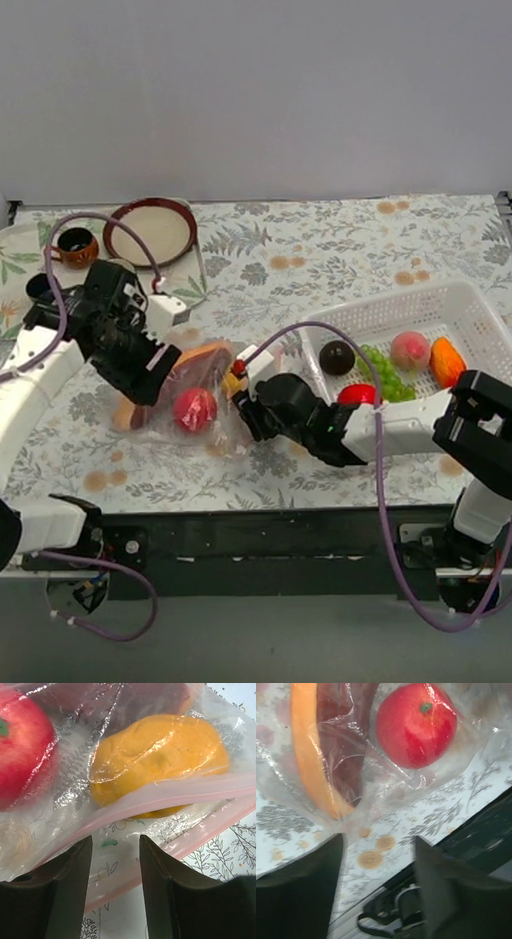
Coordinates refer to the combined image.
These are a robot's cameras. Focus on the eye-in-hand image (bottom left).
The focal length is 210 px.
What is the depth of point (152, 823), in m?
0.168
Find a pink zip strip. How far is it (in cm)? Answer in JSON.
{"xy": [186, 789], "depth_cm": 13.1}
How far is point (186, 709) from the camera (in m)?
0.171
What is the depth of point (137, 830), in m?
0.168
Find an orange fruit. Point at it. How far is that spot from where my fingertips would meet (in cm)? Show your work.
Where the fingertips would meet: at (115, 840), depth ≈ 14.9 cm
Orange fruit: at (159, 757), depth ≈ 13.0 cm
Ahead = object depth - fingertip depth = 13.0 - 14.9 = -1.9 cm
Right of the fingertips ≈ 2.8 cm
Down from the fingertips ≈ -5.3 cm
Total distance = sqrt(ahead^2 + right^2 + down^2) = sqrt((-1.9)^2 + 2.8^2 + (-5.3)^2) = 6.3 cm
